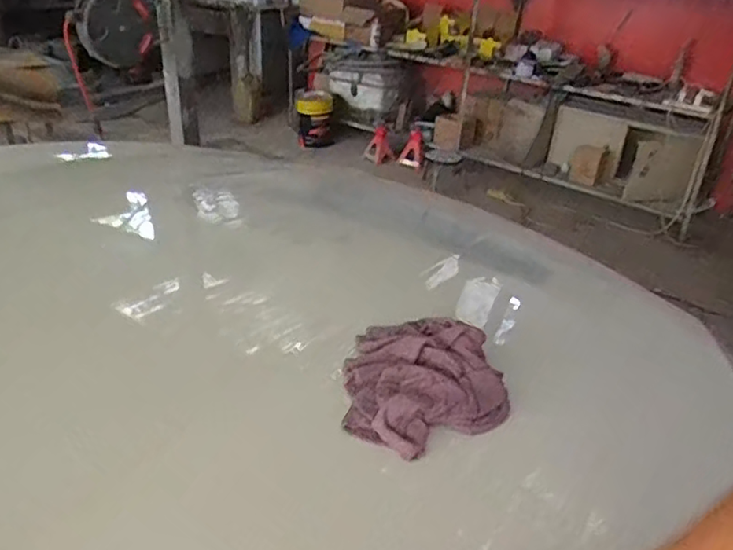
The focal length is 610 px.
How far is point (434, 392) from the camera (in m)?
0.619
